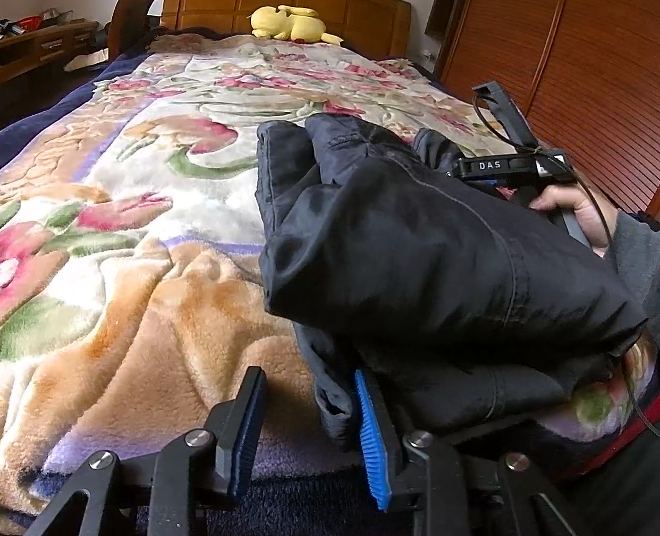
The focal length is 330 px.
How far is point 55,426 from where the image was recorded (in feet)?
0.251

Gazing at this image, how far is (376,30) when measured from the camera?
156.4cm

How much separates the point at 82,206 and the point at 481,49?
1.736 meters

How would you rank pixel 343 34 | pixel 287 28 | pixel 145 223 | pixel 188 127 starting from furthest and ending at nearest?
pixel 343 34 → pixel 287 28 → pixel 188 127 → pixel 145 223

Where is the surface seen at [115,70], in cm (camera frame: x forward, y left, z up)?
(69.8, 62.6, 62.3)

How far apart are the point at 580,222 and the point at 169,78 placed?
882 millimetres

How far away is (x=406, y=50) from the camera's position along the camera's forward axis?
1731mm

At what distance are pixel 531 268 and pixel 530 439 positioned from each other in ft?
0.335

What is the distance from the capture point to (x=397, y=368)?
0.117 metres

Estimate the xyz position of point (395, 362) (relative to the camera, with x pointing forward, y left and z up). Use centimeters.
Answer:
(11.8, -2.5, -3.5)

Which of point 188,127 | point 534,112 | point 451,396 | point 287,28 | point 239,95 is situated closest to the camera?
point 451,396

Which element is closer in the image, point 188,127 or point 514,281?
point 514,281

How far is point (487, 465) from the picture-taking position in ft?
0.220

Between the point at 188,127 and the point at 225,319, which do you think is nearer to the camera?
the point at 225,319

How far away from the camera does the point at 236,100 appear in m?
0.522

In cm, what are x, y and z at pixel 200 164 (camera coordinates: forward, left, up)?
(30.6, 13.0, 10.9)

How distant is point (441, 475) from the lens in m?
0.061

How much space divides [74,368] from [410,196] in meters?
0.145

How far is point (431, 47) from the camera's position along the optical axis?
1.744 meters

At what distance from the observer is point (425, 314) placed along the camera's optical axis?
0.105m

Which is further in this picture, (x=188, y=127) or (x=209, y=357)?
(x=188, y=127)

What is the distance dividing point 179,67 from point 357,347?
1045 mm

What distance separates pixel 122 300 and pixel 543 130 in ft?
4.507
